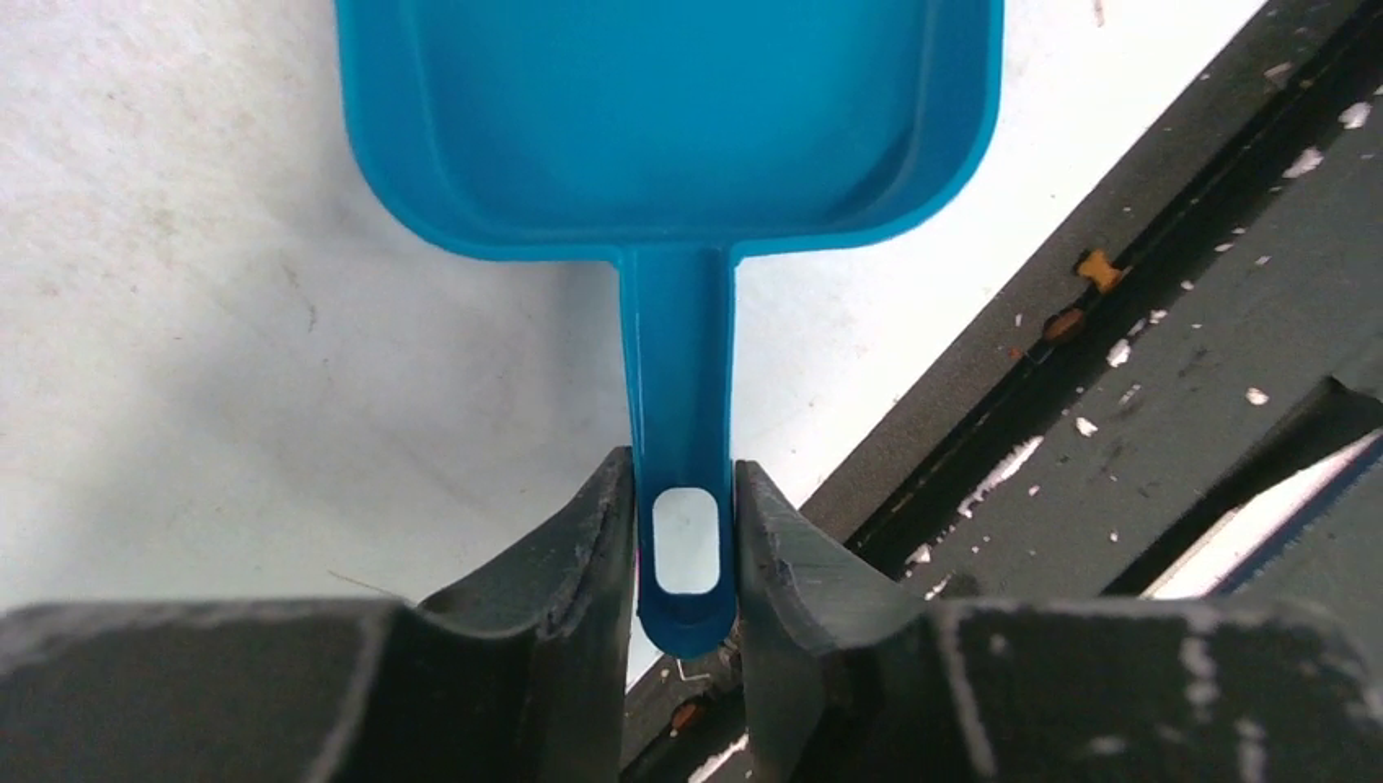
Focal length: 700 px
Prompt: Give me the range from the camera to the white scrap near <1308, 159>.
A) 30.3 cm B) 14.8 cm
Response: B) 14.8 cm

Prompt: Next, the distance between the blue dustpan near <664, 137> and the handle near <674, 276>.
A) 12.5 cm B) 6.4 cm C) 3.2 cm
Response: C) 3.2 cm

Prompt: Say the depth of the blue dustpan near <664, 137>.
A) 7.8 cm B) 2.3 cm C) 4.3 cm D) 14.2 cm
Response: D) 14.2 cm

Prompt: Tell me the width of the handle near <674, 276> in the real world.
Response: 1.8 cm.

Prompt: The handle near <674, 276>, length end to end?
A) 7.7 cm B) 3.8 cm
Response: A) 7.7 cm

